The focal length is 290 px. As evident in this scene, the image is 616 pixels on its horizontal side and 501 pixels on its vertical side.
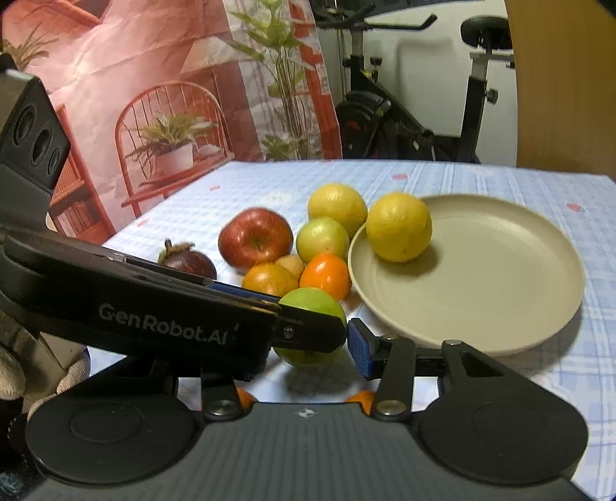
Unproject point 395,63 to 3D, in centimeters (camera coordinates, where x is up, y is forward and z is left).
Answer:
(97.0, 116.5, -45.7)

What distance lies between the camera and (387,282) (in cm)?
21.8

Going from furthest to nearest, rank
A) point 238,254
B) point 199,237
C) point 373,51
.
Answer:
1. point 373,51
2. point 199,237
3. point 238,254

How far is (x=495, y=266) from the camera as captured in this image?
0.201 m

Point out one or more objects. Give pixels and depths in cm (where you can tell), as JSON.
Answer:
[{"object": "beige plate", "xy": [500, 269], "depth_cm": 19.6}, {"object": "exercise bike", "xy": [404, 115], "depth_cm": 101.2}, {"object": "green fruit", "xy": [311, 305]}]

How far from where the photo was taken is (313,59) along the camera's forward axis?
102.1 cm

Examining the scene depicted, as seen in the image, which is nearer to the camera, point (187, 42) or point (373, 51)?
point (187, 42)

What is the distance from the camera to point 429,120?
1199 millimetres

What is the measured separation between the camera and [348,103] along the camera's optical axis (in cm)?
119.1

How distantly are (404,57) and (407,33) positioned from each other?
13.5 centimetres

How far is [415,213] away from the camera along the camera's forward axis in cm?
20.8

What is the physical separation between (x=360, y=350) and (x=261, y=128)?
1097mm

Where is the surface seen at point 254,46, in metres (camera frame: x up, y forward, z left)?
(0.801, 0.879, 0.193)

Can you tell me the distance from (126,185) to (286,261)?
0.903 meters

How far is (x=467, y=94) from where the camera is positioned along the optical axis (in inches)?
28.82

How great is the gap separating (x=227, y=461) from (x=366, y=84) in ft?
4.364

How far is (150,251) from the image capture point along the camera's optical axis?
1.234ft

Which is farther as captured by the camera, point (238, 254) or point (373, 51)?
point (373, 51)
